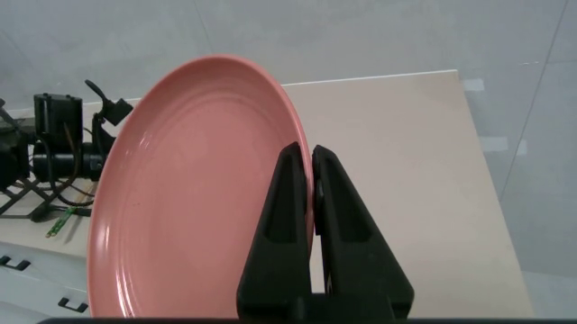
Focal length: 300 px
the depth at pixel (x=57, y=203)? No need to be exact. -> approximately 64 cm
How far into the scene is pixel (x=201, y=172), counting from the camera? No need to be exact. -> approximately 17 cm
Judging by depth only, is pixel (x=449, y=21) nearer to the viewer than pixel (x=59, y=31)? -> yes
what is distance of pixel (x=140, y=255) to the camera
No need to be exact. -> approximately 17 cm
